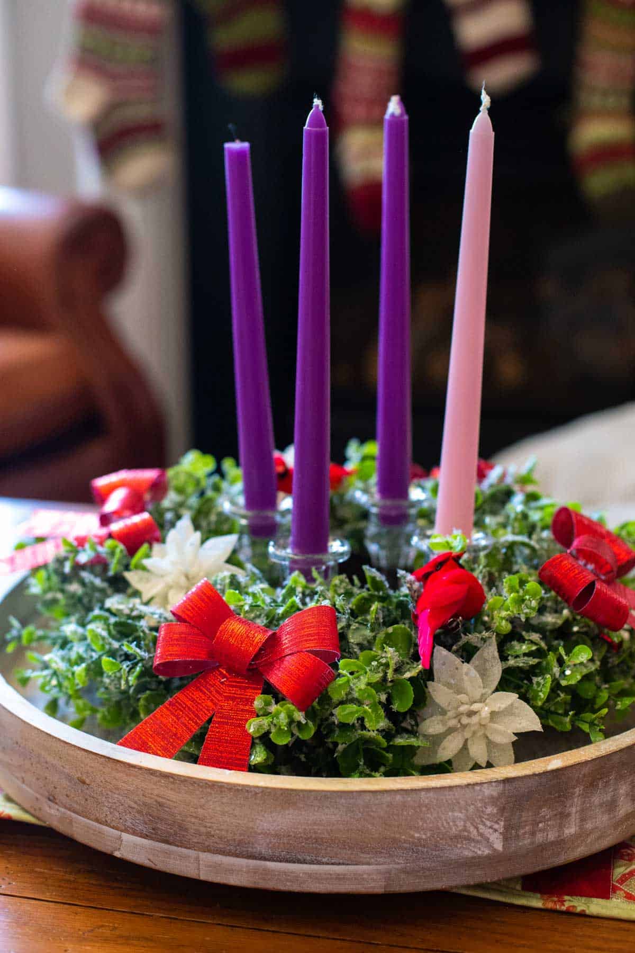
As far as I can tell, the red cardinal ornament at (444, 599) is 778 mm from the camera.
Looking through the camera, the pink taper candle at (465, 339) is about 821 mm away.
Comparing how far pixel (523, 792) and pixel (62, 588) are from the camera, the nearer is pixel (523, 792).
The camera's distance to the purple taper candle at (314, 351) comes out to 800 mm.
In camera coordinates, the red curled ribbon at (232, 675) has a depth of 780 mm.
